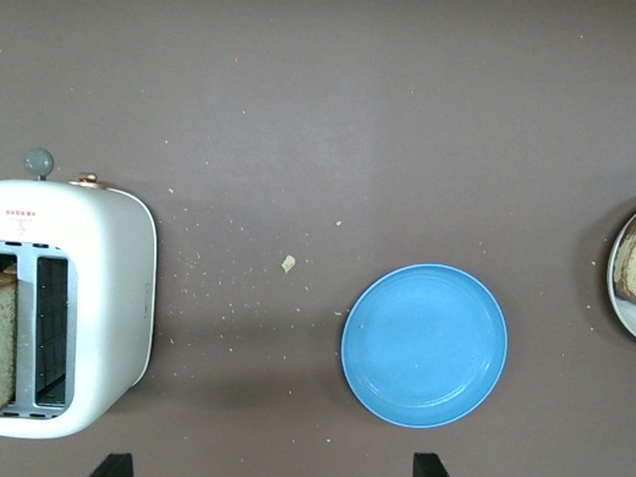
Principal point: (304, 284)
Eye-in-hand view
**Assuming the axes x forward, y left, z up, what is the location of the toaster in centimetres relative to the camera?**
[38.8, 18.6, 3.7]

